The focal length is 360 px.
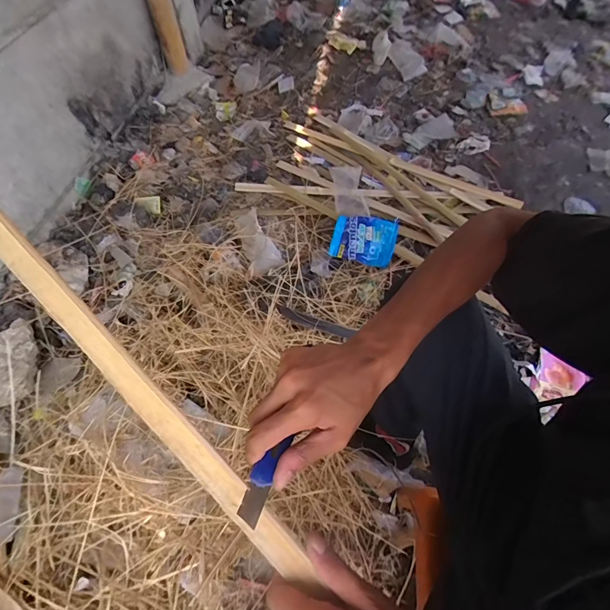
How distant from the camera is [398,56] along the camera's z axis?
1498 millimetres

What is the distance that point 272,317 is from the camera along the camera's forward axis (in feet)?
2.970

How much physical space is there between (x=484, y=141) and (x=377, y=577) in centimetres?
132.5

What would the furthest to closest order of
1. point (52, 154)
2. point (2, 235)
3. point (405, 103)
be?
point (405, 103)
point (52, 154)
point (2, 235)

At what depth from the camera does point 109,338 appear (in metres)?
0.290

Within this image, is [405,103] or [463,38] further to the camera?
[463,38]

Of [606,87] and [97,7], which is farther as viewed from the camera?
[606,87]

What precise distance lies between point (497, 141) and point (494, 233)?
107.7 cm

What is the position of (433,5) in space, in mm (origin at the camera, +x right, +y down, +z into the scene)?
(591, -1378, 1656)

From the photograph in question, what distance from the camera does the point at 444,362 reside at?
0.487m

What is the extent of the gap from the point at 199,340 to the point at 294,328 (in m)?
0.247

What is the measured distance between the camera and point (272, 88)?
60.95 inches

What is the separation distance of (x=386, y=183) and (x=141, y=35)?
1113 mm

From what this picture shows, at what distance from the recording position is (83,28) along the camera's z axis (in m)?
1.161

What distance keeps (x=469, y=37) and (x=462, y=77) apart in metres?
0.272

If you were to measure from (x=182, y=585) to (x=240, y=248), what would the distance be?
32.85 inches

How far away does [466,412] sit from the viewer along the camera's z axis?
0.492 meters

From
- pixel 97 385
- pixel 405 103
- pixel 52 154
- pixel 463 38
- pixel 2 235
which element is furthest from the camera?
pixel 463 38

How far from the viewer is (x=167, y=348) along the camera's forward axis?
83.4 cm

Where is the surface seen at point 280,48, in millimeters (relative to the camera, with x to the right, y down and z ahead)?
(-111, -1183, 1657)

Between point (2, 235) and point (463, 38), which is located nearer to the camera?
point (2, 235)

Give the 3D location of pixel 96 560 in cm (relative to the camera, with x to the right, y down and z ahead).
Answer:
(-40.5, 49.7, 70.1)

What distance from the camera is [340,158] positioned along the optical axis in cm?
130.5
